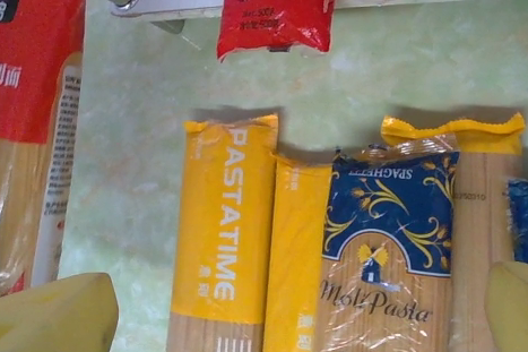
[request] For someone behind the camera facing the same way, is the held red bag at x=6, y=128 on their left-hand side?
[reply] yes
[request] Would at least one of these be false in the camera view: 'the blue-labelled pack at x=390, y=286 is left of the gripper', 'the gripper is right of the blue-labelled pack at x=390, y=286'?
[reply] yes
